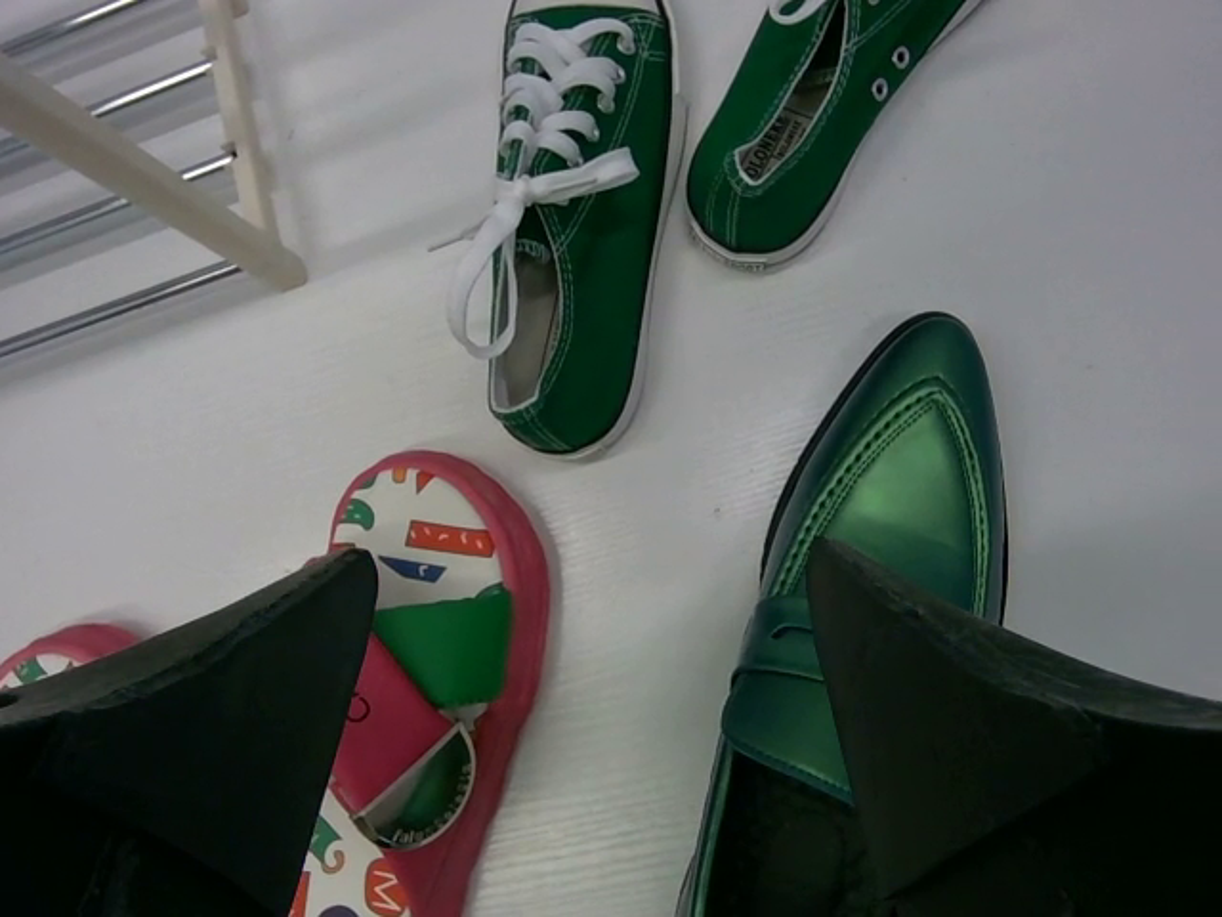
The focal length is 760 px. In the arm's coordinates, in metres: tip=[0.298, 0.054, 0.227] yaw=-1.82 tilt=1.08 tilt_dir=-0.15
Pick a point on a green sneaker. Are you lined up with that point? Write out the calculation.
Green sneaker: at (825, 65)
Where the gripper would land, going straight down: (685, 590)
Offset right in the picture ≈ 0.073 m
Offset up in the picture ≈ 0.222 m
Picture right, in the arm's axes = (cos(yaw), sin(yaw)) = (cos(-1.82), sin(-1.82)) = (-0.247, -0.969)
Picture up, in the arm's axes = (-sin(yaw), cos(yaw)) = (0.969, -0.247)
Move = offset right × picture right + offset up × picture up = 0.073 × (-0.247, -0.969) + 0.222 × (0.969, -0.247) = (0.197, -0.126) m
Goal = tip + move = (0.298, 0.054) + (0.197, -0.126) = (0.495, -0.072) m
Length of the move = √(0.197² + (-0.126)²) = 0.234 m
Lined up (within 0.02 m)? 0.234 ≥ 0.02, so no
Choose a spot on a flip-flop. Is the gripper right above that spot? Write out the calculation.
Flip-flop: at (447, 686)
Where the gripper would land, going straight down: (685, 590)
Offset right in the picture ≈ -0.089 m
Offset up in the picture ≈ -0.038 m
Picture right, in the arm's axes = (cos(yaw), sin(yaw)) = (cos(-1.82), sin(-1.82)) = (-0.247, -0.969)
Picture up, in the arm's axes = (-sin(yaw), cos(yaw)) = (0.969, -0.247)
Move = offset right × picture right + offset up × picture up = -0.089 × (-0.247, -0.969) + (-0.038) × (0.969, -0.247) = (-0.015, 0.096) m
Goal = tip + move = (0.298, 0.054) + (-0.015, 0.096) = (0.283, 0.150) m
Length of the move = √((-0.015)² + 0.096²) = 0.097 m
Lined up (within 0.02 m)? 0.097 ≥ 0.02, so no
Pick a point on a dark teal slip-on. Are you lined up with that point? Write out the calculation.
Dark teal slip-on: at (898, 478)
Where the gripper would land, going straight down: (685, 590)
Offset right in the picture ≈ 0.088 m
Offset up in the picture ≈ 0.039 m
Picture right, in the arm's axes = (cos(yaw), sin(yaw)) = (cos(-1.82), sin(-1.82)) = (-0.247, -0.969)
Picture up, in the arm's axes = (-sin(yaw), cos(yaw)) = (0.969, -0.247)
Move = offset right × picture right + offset up × picture up = 0.088 × (-0.247, -0.969) + 0.039 × (0.969, -0.247) = (0.016, -0.095) m
Goal = tip + move = (0.298, 0.054) + (0.016, -0.095) = (0.314, -0.041) m
Length of the move = √(0.016² + (-0.095)²) = 0.096 m
Lined up (within 0.02 m)? 0.096 ≥ 0.02, so no
